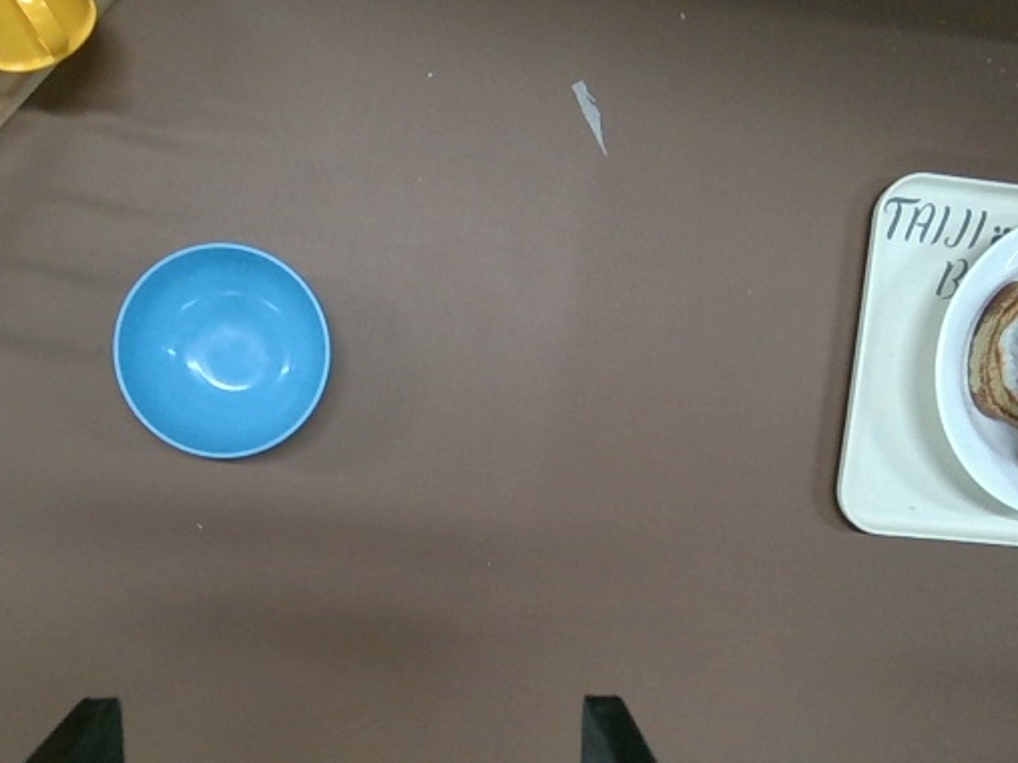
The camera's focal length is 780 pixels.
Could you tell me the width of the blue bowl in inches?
5.3 inches

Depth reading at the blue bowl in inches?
20.7 inches

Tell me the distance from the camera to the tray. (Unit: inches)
22.9 inches

